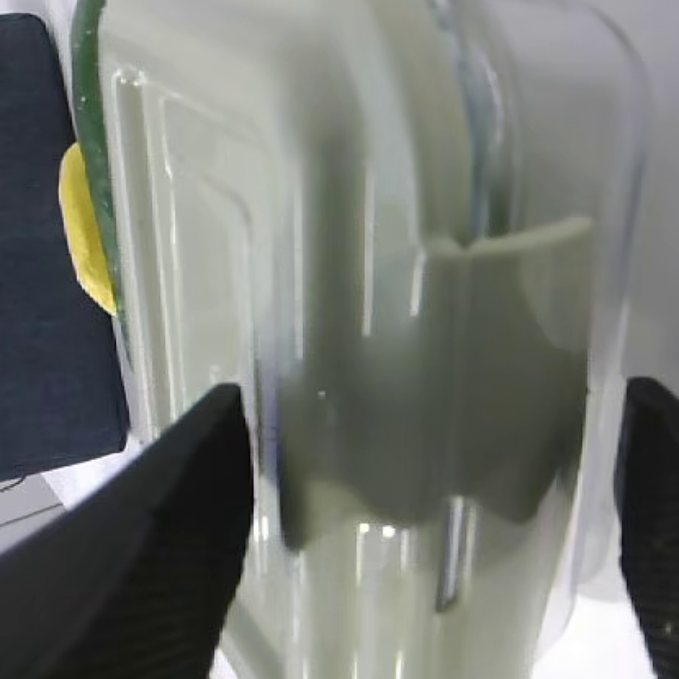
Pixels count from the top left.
Question: Q: fingertip offset to the box at (368, 216) in gripper frame?
Answer: left 0.3 in, up 1.6 in, back 0.6 in

